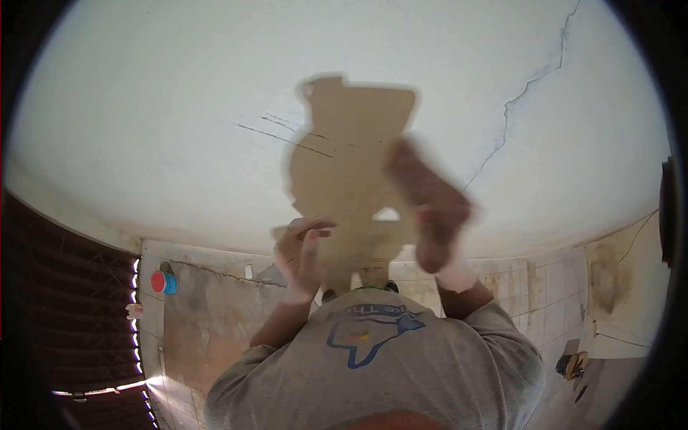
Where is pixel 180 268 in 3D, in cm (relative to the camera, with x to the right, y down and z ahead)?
(-130.6, 45.9, 140.1)

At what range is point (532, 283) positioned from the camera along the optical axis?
1264 mm

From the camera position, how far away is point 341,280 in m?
1.39

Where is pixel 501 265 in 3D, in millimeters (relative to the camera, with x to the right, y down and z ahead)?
(1261, 425, 1356)

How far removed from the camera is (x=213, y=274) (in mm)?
1377

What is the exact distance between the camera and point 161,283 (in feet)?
3.83

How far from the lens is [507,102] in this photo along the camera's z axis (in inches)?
6.85

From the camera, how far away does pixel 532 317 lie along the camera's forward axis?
46.14 inches

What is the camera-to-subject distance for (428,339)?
0.773ft

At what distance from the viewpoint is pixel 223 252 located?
1.48 m

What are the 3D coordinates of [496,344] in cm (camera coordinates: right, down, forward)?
(19.4, 16.6, 18.4)

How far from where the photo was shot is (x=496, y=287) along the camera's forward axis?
1.30m
